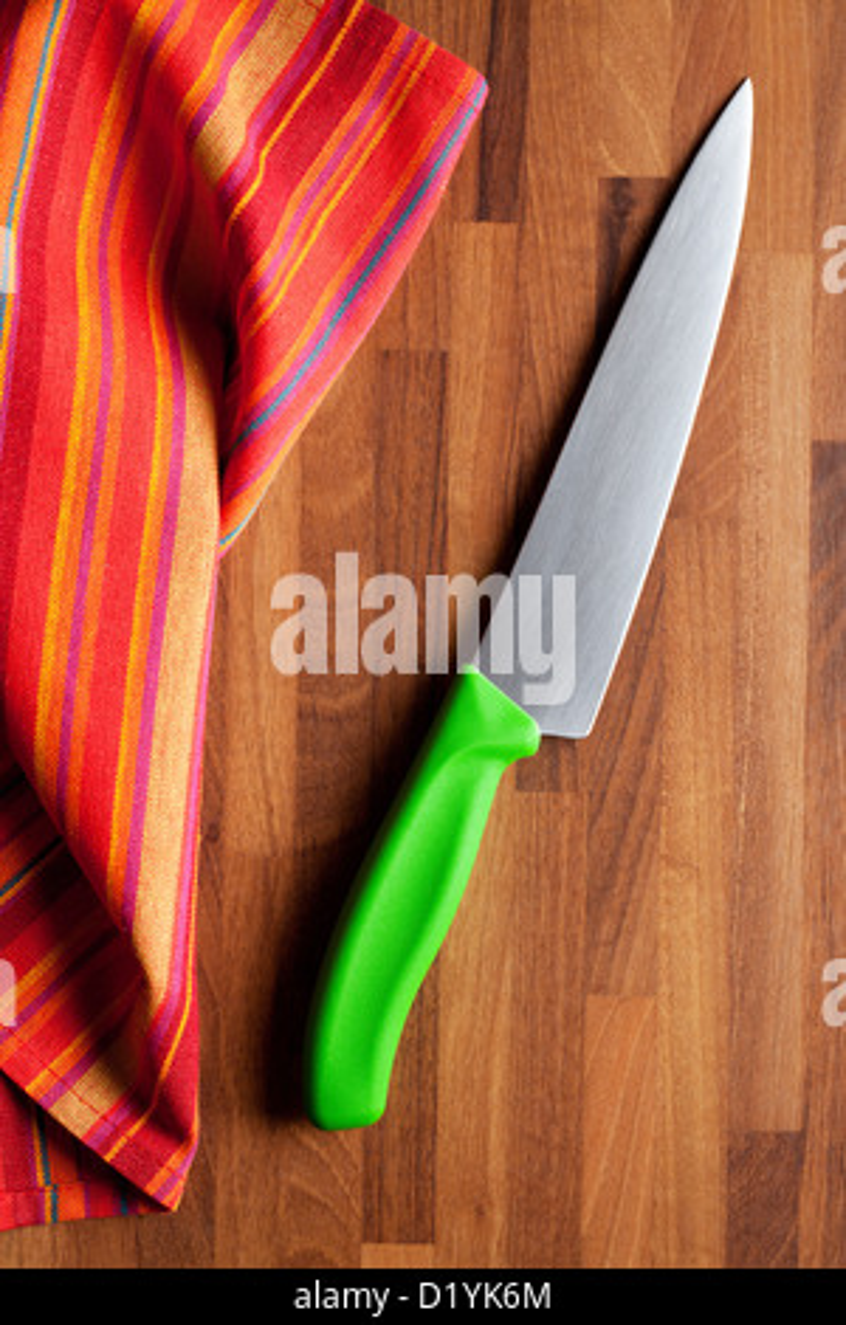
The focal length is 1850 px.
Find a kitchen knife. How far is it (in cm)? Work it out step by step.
Position in the image: (517, 709)
Opposite edges: (322, 1123), (745, 83)
Apparent span = √((745 - 322)² + (1123 - 83)²) = 1123 px
True span ≈ 31.3 cm
Distance from the camera = focal length × true span / apparent span = 1850 × 31.3 / 1123 = 51.6 cm
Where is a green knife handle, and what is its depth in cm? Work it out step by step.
Position in the image: (407, 903)
Opposite edges: (317, 1123), (492, 689)
Apparent span = √((492 - 317)² + (1123 - 689)²) = 468 px
True span ≈ 13.0 cm
Distance from the camera = focal length × true span / apparent span = 1850 × 13.0 / 468 = 51.4 cm
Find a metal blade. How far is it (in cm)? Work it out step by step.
Position in the image: (624, 444)
Opposite edges: (534, 714), (748, 83)
Apparent span = √((748 - 534)² + (714 - 83)²) = 666 px
True span ≈ 18.7 cm
Distance from the camera = focal length × true span / apparent span = 1850 × 18.7 / 666 = 51.9 cm
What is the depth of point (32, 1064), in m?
0.510
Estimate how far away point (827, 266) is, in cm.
52.9
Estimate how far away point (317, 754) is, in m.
0.532
